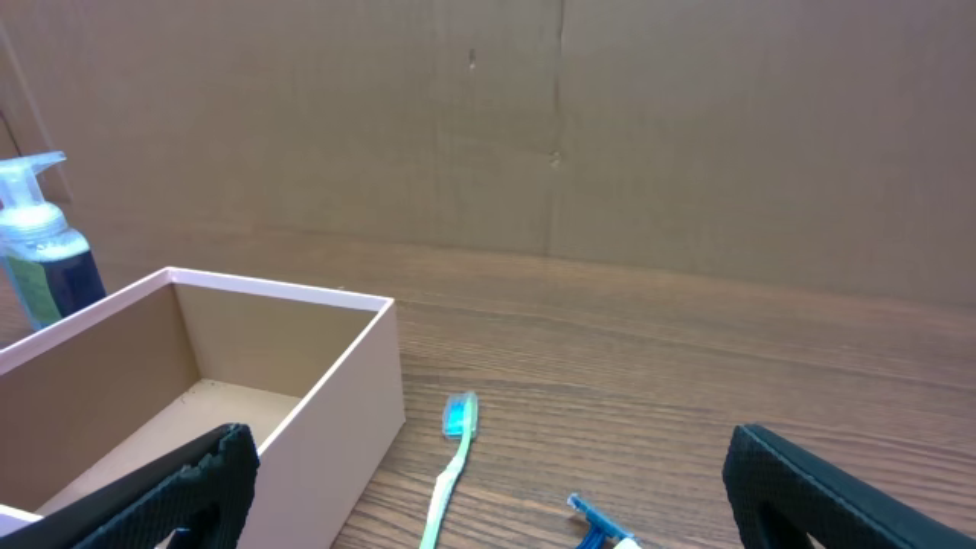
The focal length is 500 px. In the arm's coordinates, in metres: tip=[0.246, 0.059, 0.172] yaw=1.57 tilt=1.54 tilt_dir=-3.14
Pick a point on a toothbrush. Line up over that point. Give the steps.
Toothbrush: pixel (462, 403)
Going straight down, the gripper lands: below the image
Error right in the image: about -0.016 m
Error up in the image: about 0.230 m
Image right, in the arm's axes = (cos(yaw), sin(yaw)) = (cos(1.57), sin(1.57)) = (0.001, 1.000)
Image up, in the arm's axes = (-sin(yaw), cos(yaw)) = (-1.000, 0.001)
Move = error right * image right + error up * image up = -0.016 * (0.001, 1.000) + 0.230 * (-1.000, 0.001) = (-0.230, -0.016) m
Goal = tip + move = (0.246, 0.059) + (-0.230, -0.016) = (0.016, 0.043) m
Length of the move = sqrt((-0.230)^2 + (-0.016)^2) = 0.231 m
Lined up before moving (within 0.02 m)? 0.231 >= 0.02, so no
